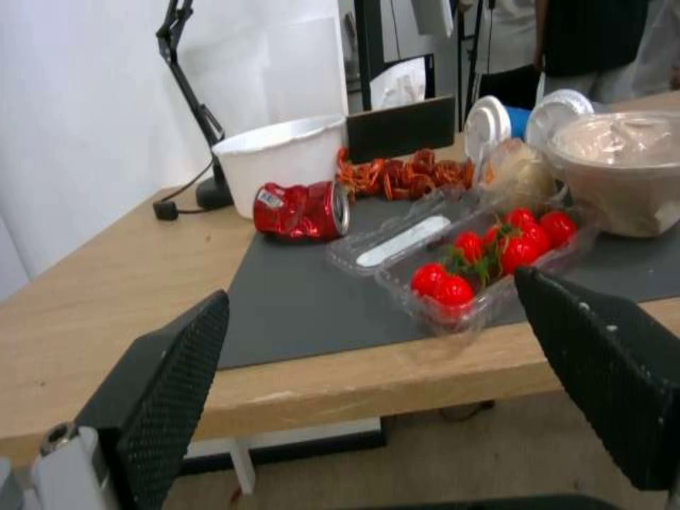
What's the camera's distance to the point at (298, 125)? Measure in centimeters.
66.4 centimeters.
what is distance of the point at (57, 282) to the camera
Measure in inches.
It's about 18.5 inches away.
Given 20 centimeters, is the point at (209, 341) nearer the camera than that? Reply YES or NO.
YES.
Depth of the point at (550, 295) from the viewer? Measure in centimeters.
It's roughly 9.8 centimeters from the lens.
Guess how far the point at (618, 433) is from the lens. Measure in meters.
The depth is 0.076 meters.
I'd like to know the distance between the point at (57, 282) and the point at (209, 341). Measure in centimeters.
About 51.0 centimeters.
